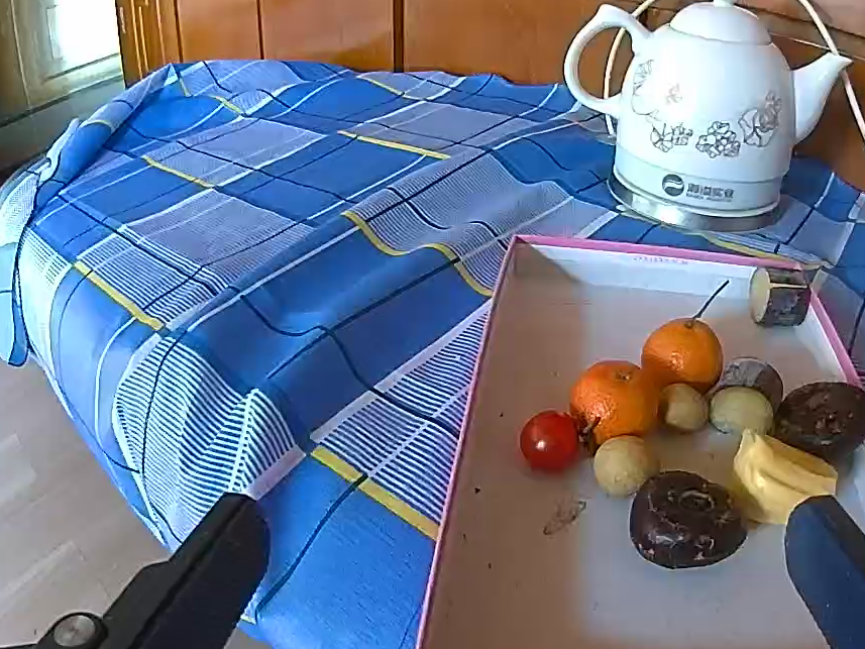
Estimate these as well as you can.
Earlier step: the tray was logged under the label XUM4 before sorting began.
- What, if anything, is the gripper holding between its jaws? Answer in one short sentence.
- The gripper is not holding anything between its jaws.
- What's the depth to the yellow ridged fruit seen at (779,473)?
- About 0.23 m.
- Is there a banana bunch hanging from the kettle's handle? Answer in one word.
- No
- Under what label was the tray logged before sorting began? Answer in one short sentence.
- The tray was logged under the label XUM4.
- Please work out how wide the red tomato seen at (549,440) is.
- About 0.03 m.
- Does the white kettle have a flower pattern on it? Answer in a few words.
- Yes, it does.
